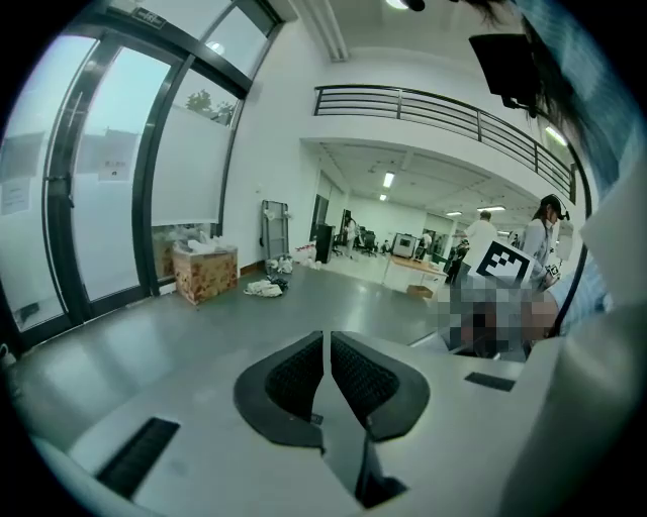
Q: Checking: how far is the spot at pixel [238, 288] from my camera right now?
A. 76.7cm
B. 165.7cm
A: B. 165.7cm
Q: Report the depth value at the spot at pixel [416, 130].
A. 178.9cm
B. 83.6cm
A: A. 178.9cm
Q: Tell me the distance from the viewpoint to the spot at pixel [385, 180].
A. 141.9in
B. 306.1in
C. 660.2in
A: A. 141.9in
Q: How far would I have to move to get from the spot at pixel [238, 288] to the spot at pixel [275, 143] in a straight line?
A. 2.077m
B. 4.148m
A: A. 2.077m
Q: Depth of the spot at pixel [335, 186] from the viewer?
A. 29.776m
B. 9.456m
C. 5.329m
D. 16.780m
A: C. 5.329m
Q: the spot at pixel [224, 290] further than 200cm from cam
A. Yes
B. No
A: B. No
